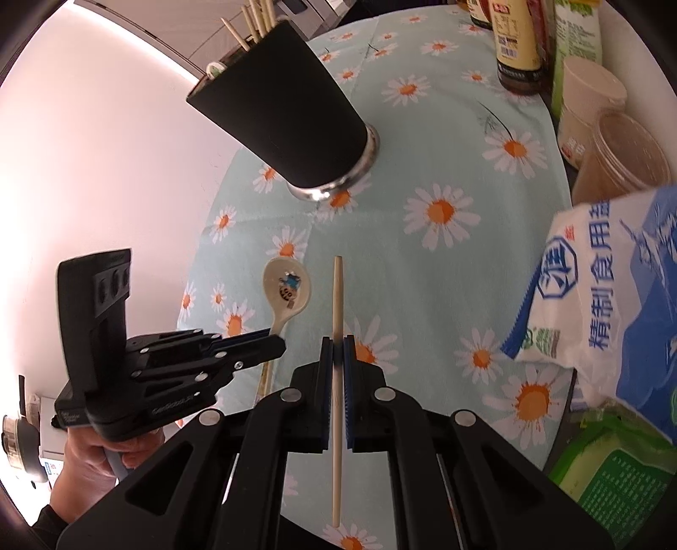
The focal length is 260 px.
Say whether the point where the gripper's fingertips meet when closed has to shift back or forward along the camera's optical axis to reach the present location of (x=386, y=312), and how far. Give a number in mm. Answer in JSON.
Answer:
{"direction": "forward", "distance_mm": 66}

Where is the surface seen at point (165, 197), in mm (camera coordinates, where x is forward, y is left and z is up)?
(1203, 975, 475)

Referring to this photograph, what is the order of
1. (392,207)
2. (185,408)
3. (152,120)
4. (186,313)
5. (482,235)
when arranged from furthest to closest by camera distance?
(152,120)
(186,313)
(392,207)
(482,235)
(185,408)

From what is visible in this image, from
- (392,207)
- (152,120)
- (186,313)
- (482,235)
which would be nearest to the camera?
(482,235)

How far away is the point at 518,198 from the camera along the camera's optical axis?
0.160m

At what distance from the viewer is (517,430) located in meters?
0.122

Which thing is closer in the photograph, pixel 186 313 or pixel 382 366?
pixel 382 366

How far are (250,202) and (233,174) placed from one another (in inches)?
3.93

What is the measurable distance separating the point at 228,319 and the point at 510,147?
345 mm

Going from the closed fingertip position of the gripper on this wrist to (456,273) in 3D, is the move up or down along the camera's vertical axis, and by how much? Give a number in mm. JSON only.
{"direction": "up", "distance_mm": 42}

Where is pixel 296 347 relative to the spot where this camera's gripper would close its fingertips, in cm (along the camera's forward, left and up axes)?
(9.8, 3.6, -2.4)

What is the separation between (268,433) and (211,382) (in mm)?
88

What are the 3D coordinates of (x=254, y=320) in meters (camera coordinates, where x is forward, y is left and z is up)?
(0.263, 0.086, -0.042)

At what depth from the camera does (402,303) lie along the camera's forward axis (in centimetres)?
19.1

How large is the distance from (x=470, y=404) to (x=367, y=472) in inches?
3.82

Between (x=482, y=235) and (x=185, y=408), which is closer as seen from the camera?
(x=185, y=408)

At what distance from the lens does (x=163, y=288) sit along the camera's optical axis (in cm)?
131.2

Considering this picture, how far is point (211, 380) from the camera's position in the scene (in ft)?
0.424

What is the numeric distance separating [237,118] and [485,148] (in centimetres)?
21.2

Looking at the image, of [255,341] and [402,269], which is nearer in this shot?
[255,341]

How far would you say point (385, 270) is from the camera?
0.672 feet

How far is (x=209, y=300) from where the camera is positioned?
0.316 metres

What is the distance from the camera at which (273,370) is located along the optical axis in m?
0.232

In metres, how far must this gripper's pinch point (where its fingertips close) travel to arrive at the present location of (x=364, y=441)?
0.064

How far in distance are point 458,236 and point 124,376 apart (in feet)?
0.829

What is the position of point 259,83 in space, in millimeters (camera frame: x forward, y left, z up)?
(136, 53, 137)

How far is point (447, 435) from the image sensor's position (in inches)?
2.56
